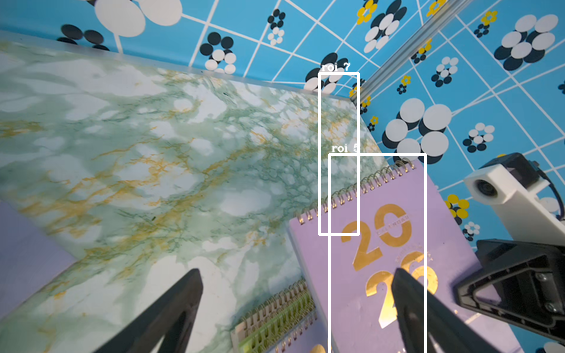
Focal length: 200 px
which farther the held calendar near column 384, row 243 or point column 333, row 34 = point column 333, row 34
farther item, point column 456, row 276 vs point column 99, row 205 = point column 99, row 205
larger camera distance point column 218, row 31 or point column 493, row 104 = point column 493, row 104
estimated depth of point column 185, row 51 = 369 millimeters
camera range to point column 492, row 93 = 518 millimeters
